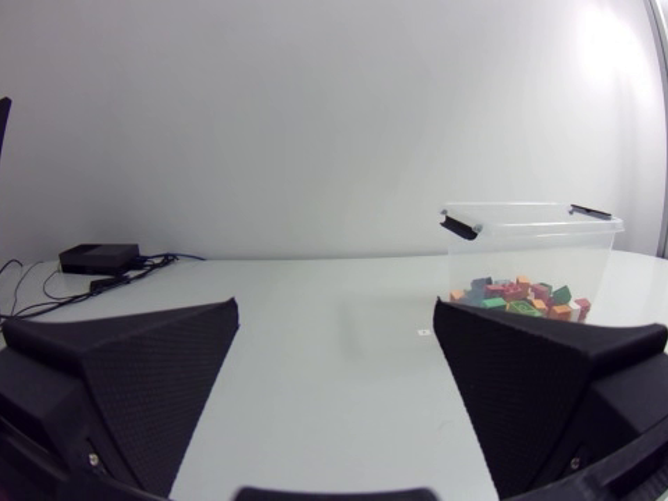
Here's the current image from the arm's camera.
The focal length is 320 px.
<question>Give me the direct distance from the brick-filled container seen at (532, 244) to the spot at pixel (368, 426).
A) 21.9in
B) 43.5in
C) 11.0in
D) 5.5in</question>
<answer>C) 11.0in</answer>
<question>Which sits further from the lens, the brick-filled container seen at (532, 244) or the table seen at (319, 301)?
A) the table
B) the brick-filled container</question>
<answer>A) the table</answer>
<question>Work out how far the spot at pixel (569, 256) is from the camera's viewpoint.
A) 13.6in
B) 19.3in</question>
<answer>A) 13.6in</answer>
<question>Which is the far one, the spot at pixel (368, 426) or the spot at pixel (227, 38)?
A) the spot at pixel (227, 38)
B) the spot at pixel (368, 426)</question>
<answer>A) the spot at pixel (227, 38)</answer>
